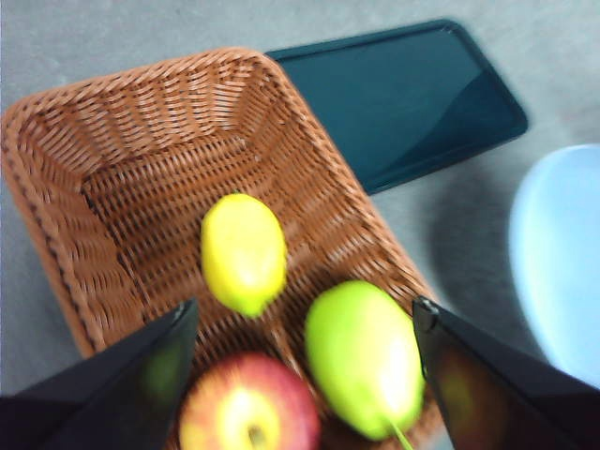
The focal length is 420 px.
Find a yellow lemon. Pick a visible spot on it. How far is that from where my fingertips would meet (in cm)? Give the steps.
Where the fingertips would meet: pixel (306, 311), depth ~ 13.3 cm
Yellow lemon: pixel (244, 251), depth ~ 26.3 cm
Ahead = object depth - fingertip depth = 26.3 - 13.3 = 13.0 cm
Right of the fingertips ~ -3.9 cm
Down from the fingertips ~ -1.1 cm
Distance = sqrt(ahead**2 + right**2 + down**2) = sqrt(13.0**2 + (-3.9)**2 + (-1.1)**2) = 13.6 cm
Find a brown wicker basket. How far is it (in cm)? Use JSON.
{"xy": [141, 122], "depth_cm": 31.4}
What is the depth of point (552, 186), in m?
0.39
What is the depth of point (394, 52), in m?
0.45
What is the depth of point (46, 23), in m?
0.36
